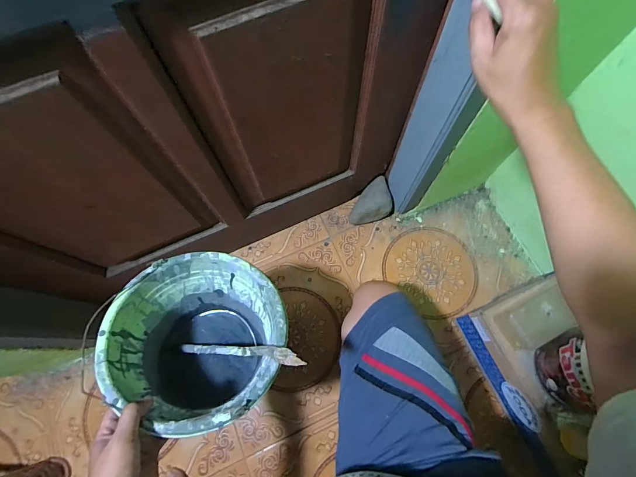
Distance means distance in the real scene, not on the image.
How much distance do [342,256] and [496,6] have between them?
0.65 metres

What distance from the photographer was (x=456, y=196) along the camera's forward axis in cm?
93.4

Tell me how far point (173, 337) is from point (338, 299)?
415 mm

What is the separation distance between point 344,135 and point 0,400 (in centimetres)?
103.9

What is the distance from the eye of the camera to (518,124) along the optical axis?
0.32m

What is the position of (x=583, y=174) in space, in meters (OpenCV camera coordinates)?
(0.241, -0.058, 0.297)

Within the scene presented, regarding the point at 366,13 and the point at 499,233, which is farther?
the point at 499,233

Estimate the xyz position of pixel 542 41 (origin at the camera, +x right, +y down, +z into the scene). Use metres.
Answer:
(0.195, -0.171, 0.284)

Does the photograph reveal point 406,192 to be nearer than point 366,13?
No

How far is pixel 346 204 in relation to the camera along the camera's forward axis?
3.081ft

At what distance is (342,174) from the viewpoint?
78.7 cm

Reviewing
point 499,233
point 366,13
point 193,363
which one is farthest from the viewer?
point 499,233

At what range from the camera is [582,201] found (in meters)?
0.30

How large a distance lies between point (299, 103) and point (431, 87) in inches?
8.63

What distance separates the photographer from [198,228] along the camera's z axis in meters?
0.72

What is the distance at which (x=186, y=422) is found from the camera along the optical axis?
15.40 inches

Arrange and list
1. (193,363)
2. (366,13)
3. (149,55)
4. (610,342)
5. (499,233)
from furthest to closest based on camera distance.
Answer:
(499,233)
(193,363)
(366,13)
(149,55)
(610,342)

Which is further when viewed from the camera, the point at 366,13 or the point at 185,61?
the point at 366,13

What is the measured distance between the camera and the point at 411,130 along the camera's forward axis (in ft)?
2.14

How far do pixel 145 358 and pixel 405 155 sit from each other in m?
0.63

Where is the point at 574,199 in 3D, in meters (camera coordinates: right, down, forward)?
(0.236, -0.036, 0.301)

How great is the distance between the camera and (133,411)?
1.210 ft

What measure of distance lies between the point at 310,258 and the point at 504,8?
677 millimetres
